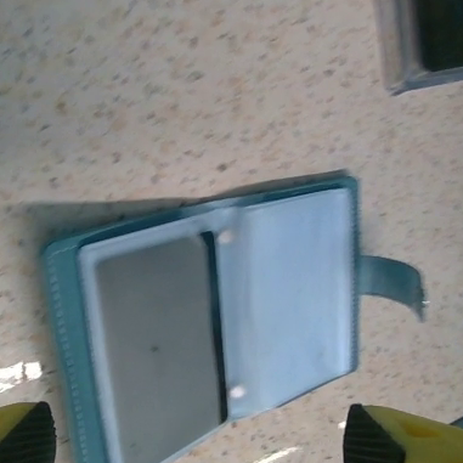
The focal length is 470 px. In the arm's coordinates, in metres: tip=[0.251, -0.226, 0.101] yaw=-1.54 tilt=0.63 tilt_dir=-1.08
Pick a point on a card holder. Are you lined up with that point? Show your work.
Card holder: pixel (201, 315)
Going straight down, the gripper lands at: (75, 321)
Error right in the image ≈ 0.052 m
Error up in the image ≈ -0.009 m
Image right, in the arm's axes = (cos(yaw), sin(yaw)) = (cos(-1.54), sin(-1.54)) = (0.031, -1.000)
Image up, in the arm's axes = (-sin(yaw), cos(yaw)) = (1.000, 0.031)
Move = error right × image right + error up × image up = 0.052 × (0.031, -1.000) + (-0.009) × (1.000, 0.031) = (-0.007, -0.052) m
Target = tip + move = (0.251, -0.226) + (-0.007, -0.052) = (0.244, -0.278) m
Length of the move = √((-0.007)² + (-0.052)²) = 0.052 m
Lined up (within 0.02 m)? 0.052 ≥ 0.02, so no
